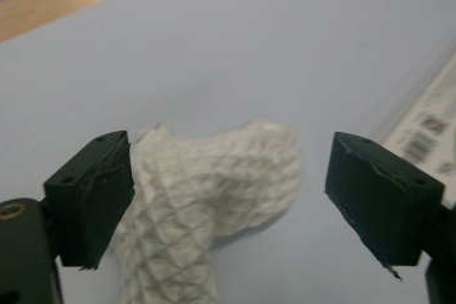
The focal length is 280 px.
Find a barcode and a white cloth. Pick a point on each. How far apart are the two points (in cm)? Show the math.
Barcode: at (417, 151), depth ~ 18.6 cm
White cloth: at (215, 184), depth ~ 15.6 cm
Offset across the image ~ 14.0 cm
Depth offset = 18.6 - 15.6 = 3.0 cm
Straight-line distance = sqrt(offset across the image**2 + depth offset**2) = sqrt(14.0**2 + 3.0**2) = 14.3 cm
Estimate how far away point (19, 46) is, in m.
0.256
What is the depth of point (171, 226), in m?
0.147
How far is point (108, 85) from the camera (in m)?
0.234
